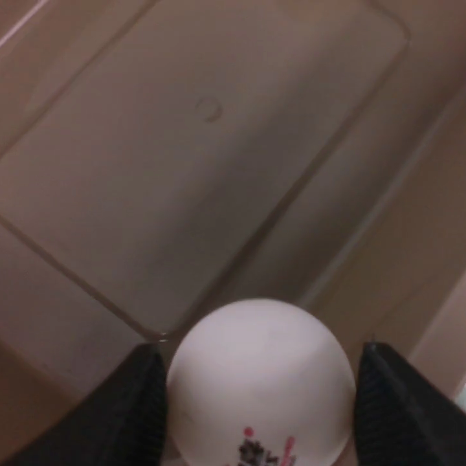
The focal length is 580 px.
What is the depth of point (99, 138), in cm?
23.6
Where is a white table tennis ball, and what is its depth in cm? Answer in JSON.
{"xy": [262, 386], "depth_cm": 10.3}
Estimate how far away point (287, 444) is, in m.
0.103
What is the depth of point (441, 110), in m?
0.253
